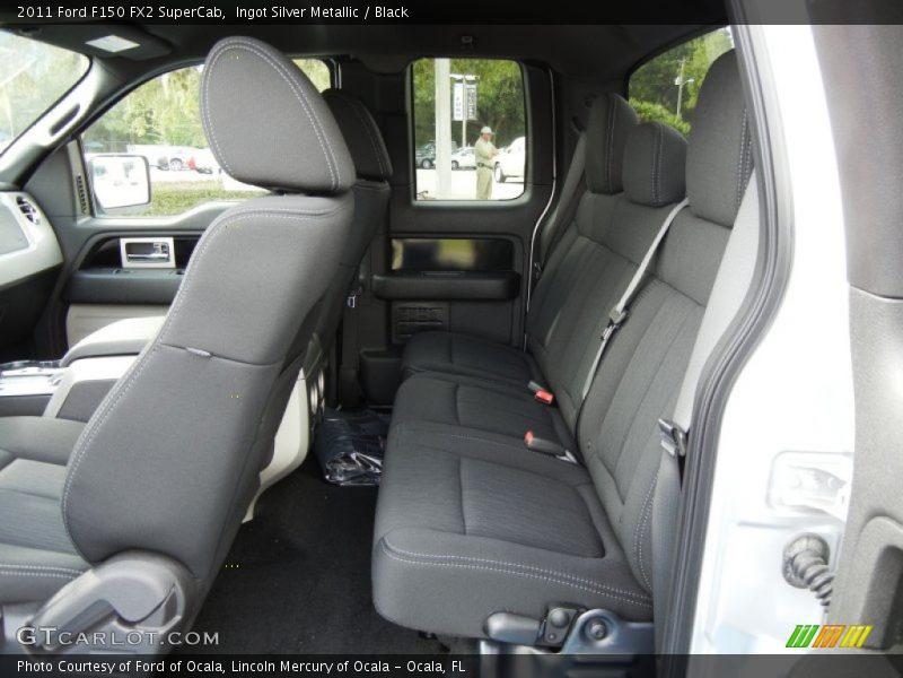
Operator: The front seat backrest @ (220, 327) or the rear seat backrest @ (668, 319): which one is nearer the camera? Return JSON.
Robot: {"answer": "front seat backrest"}
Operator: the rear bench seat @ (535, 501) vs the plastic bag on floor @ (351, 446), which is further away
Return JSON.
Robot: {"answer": "plastic bag on floor"}
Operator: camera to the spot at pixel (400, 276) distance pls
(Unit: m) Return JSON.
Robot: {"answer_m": 3.473}
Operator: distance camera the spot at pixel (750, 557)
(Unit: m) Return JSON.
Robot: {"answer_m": 1.597}
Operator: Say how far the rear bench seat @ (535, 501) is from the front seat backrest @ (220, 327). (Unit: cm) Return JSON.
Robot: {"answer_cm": 64.6}
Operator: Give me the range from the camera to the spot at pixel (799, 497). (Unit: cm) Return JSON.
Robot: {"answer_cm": 157.6}
